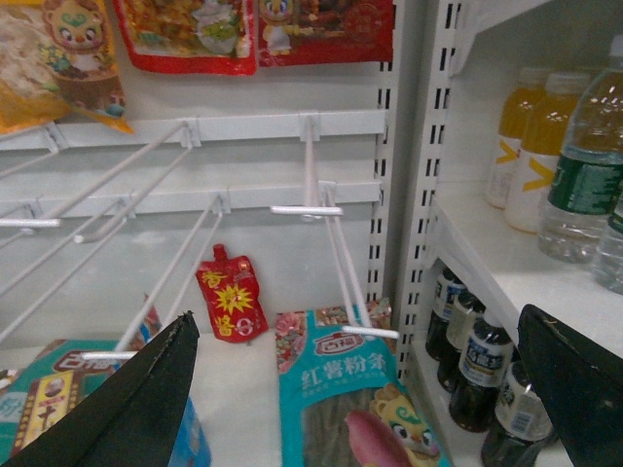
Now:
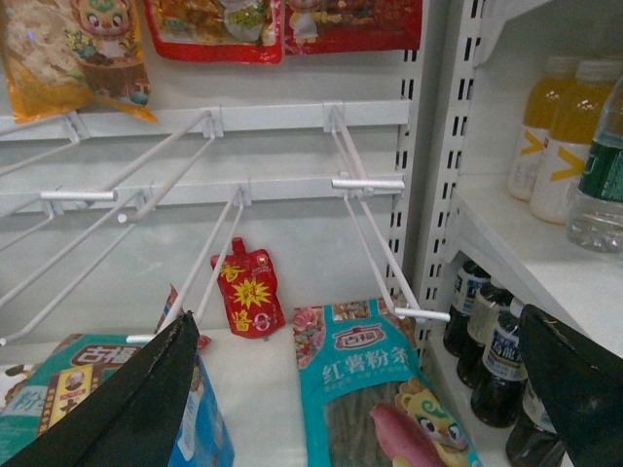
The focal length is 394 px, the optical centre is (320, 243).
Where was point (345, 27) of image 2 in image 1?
[317, 40]
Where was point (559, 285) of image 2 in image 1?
[524, 296]
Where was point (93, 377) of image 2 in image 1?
[73, 383]
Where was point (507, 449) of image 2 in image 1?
[482, 453]
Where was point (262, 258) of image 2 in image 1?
[243, 264]
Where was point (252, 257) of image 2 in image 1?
[234, 263]
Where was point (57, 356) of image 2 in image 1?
[40, 362]
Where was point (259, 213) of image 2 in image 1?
[239, 220]
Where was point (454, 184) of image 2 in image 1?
[433, 191]
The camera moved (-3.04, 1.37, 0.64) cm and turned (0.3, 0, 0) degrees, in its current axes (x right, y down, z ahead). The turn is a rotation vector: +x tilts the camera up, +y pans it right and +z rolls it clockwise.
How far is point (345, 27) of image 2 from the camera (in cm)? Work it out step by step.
Same point in image 1: (317, 40)
Lens distortion: small
Corrected for the turn = (317, 40) rotated by (-0.3, 0, 0) degrees = (317, 43)
Shift in x = 317 - 345 = -28 px
Pixels from centre = 317 - 320 = -3 px
Depth = (focal length · move right - pixels from centre · move ahead) / shift = (394 · (-3.04) - (-3) · 0.64) / (-28) = (-1197.76 - (-1.92)) / (-28) = -1195.84 / (-28) = 42.7 cm
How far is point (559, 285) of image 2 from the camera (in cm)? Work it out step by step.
Same point in image 1: (524, 296)
Lens distortion: small
Corrected for the turn = (524, 296) rotated by (-0.3, 0, 0) degrees = (524, 298)
Shift in x = 524 - 559 = -35 px
Pixels from centre = 524 - 320 = 204 px
Depth = (focal length · move right - pixels from centre · move ahead) / shift = (394 · (-3.04) - 204 · 0.64) / (-35) = (-1197.76 - 130.56) / (-35) = -1328.32 / (-35) = 38.0 cm
